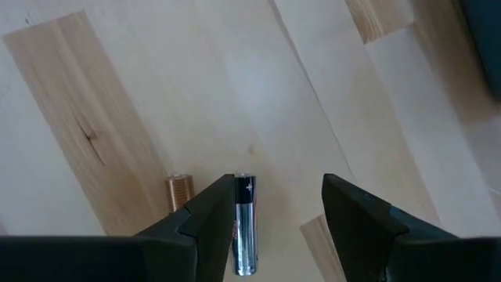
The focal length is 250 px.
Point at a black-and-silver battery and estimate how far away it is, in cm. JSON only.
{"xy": [244, 245], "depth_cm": 12.4}
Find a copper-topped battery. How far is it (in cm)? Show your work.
Position in the image: (180, 181)
Edge pixels: (167, 194), (193, 191)
Size in pixels = sqrt((193 - 167)^2 + (194 - 191)^2) = 26 px
Actual size ≈ 1.3 cm
Depth = focal length * actual size / size in pixels = 250 * 1.3 / 26 = 12.5 cm
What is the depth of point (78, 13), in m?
0.122
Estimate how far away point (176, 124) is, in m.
0.130
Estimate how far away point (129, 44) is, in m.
0.127
